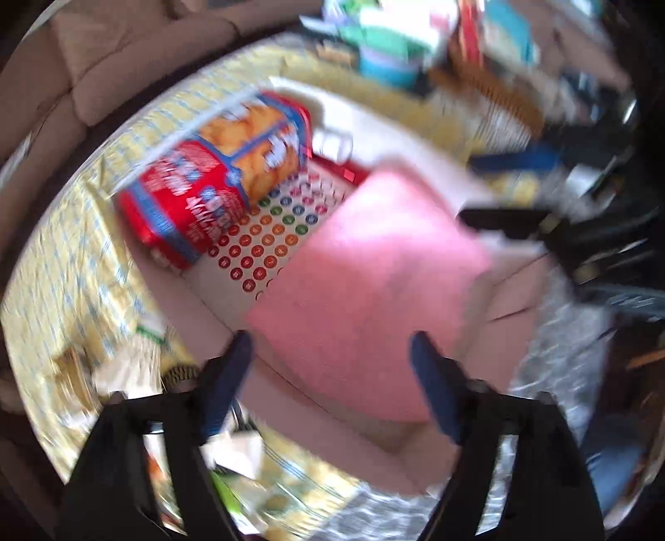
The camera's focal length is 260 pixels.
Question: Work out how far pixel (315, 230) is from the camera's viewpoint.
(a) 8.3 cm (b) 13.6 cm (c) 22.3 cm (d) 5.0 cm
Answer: c

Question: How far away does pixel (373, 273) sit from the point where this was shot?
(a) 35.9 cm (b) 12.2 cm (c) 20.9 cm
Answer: c

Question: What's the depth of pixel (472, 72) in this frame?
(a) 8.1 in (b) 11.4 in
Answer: b

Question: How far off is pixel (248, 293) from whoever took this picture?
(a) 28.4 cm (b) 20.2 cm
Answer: b

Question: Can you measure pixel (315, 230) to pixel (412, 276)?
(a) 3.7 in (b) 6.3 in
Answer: a

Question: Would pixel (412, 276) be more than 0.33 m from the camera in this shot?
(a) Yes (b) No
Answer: b

